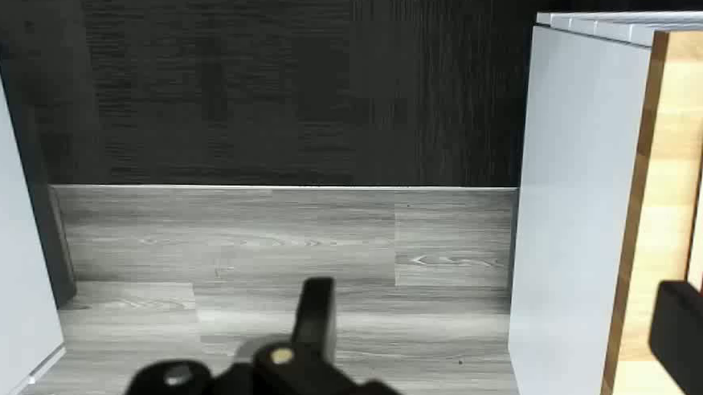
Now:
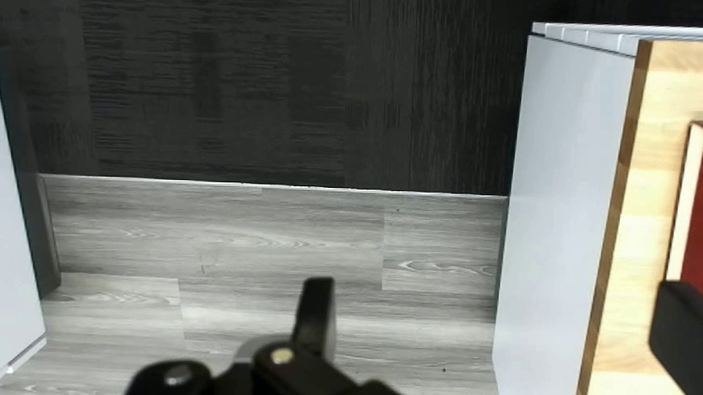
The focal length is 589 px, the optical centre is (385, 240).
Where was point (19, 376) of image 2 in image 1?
[41, 385]
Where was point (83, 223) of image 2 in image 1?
[96, 232]
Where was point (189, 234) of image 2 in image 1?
[201, 239]
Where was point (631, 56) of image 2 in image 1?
[645, 46]
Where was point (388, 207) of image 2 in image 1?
[398, 203]
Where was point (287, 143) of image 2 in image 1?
[295, 144]
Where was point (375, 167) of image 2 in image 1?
[384, 164]
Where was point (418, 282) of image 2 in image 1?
[431, 276]
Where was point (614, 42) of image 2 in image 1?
[625, 33]
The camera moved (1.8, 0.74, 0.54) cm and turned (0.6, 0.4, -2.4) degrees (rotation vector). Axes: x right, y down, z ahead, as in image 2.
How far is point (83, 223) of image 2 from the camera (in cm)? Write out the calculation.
In image 1: (96, 232)
Lens distortion: small
Without the rotation = (96, 232) rotated by (-0.6, -0.4, 2.4) degrees = (91, 226)
Shift in x = 91 - 83 = 8 px, too small to triangulate
Estimated depth ~ 155.2 cm
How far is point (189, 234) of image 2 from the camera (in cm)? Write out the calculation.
In image 1: (201, 239)
Lens distortion: small
Without the rotation = (201, 239) rotated by (-0.6, -0.4, 2.4) degrees = (197, 237)
Shift in x = 197 - 189 = 8 px, too small to triangulate
Estimated depth ~ 154.5 cm
